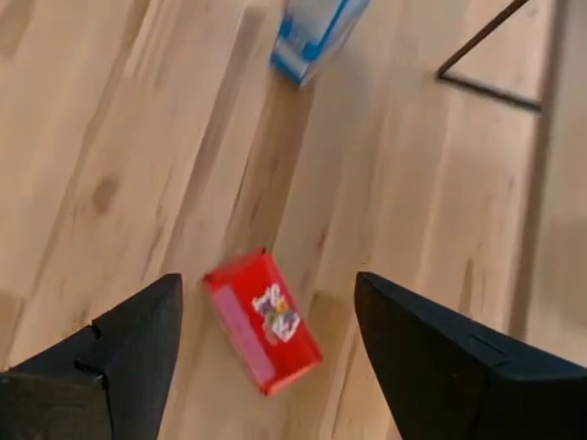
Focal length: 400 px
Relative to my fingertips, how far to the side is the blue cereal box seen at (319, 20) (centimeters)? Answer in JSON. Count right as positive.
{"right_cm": 5.0}

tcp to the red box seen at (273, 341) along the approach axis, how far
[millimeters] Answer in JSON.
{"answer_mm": 79}

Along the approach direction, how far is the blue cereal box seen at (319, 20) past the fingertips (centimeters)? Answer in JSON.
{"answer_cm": 23.0}

